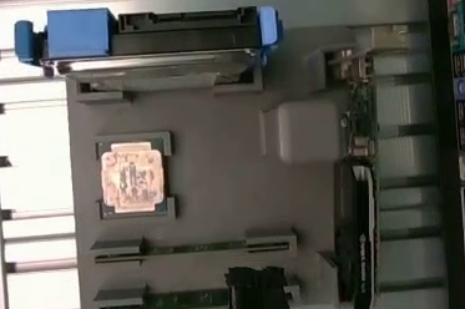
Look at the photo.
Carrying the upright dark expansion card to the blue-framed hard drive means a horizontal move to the left in the frame.
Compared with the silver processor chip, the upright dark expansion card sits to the right in the photo.
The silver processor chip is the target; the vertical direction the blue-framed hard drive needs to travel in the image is down.
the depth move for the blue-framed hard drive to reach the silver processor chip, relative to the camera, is farther
